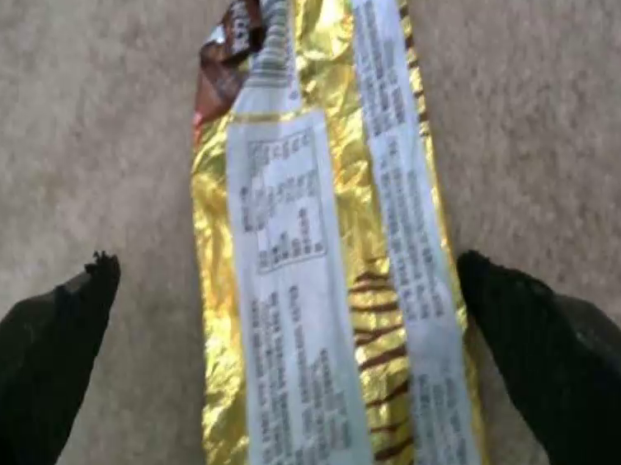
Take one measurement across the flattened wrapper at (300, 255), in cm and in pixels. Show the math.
Actual size ≈ 7.4 cm
Edge pixels: (199, 260), (449, 248)
Apparent size = sqrt((449 - 199)^2 + (260 - 248)^2) = 250 px
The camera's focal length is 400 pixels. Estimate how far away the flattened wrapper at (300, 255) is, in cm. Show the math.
Depth = focal length * actual size / apparent size = 400 * 7.4 / 250 = 11.8 cm
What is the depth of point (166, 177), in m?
0.144
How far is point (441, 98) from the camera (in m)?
0.126
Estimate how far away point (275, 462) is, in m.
0.112
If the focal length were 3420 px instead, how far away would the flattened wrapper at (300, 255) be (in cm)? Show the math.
Depth = focal length * actual size / apparent size = 3420 * 7.4 / 250 = 101.2 cm
